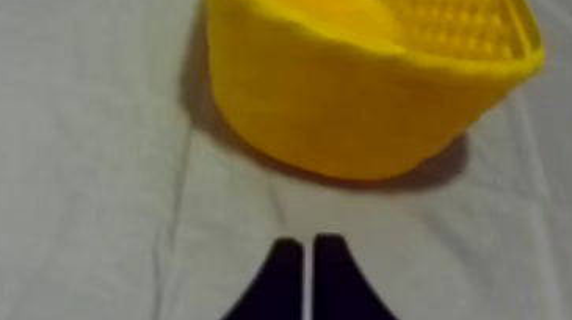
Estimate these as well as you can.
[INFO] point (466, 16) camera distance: 38.2 cm.
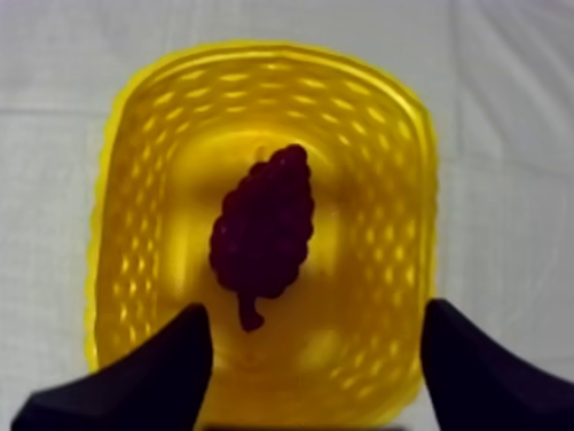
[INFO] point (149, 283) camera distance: 26.1 cm.
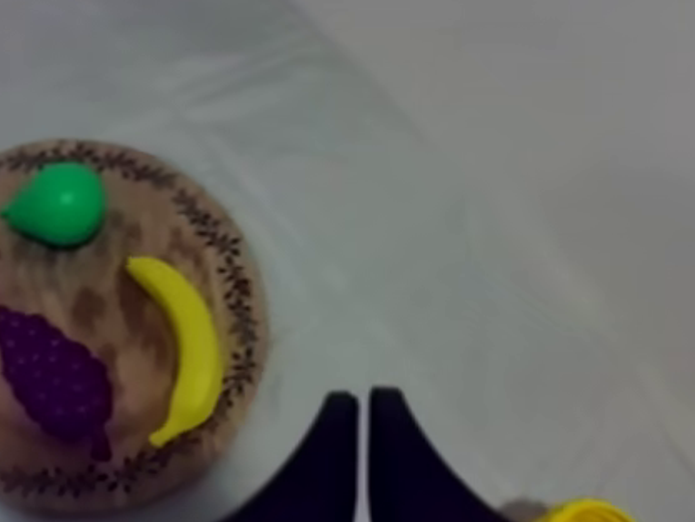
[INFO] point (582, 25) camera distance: 53.7 cm.
